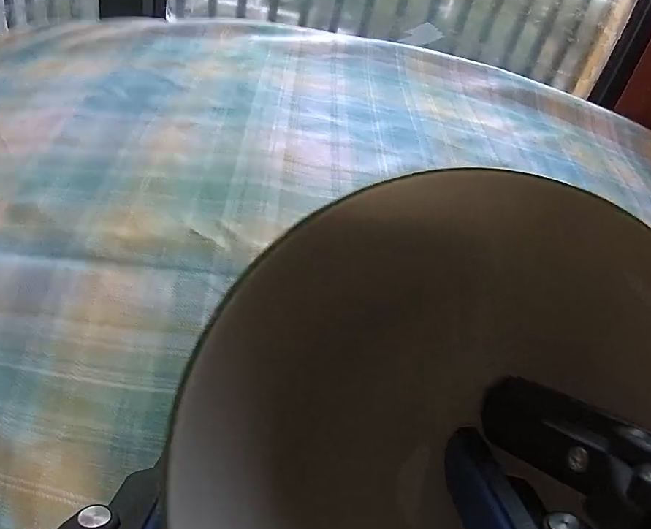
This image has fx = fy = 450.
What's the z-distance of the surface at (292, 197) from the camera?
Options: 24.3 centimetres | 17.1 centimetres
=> 24.3 centimetres
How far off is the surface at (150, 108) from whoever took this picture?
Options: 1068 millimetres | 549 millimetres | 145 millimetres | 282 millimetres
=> 282 millimetres
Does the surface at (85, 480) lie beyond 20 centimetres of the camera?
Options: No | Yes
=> No
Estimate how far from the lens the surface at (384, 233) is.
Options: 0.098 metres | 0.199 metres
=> 0.098 metres
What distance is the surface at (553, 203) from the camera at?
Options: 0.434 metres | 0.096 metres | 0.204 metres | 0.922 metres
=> 0.096 metres
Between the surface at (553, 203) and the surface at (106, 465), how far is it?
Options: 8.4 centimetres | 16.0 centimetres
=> 16.0 centimetres
